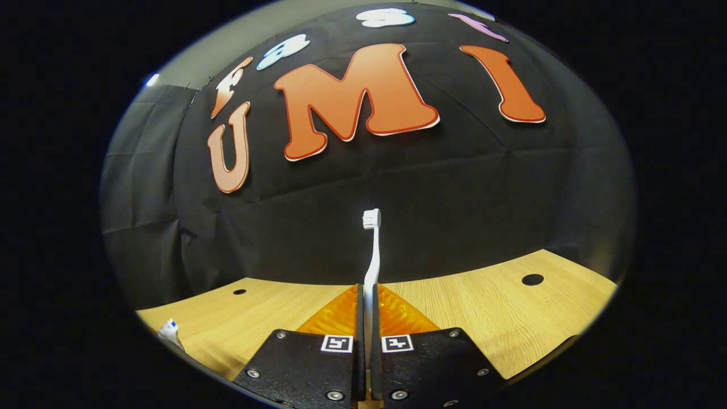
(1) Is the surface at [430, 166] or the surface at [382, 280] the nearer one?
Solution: The surface at [430, 166]
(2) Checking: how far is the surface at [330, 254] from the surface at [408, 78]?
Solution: 533 mm
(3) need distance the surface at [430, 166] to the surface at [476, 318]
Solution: 348 mm
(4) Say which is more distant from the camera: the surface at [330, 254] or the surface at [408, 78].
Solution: The surface at [330, 254]
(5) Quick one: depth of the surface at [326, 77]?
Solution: 325 mm
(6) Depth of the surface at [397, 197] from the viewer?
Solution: 388 mm
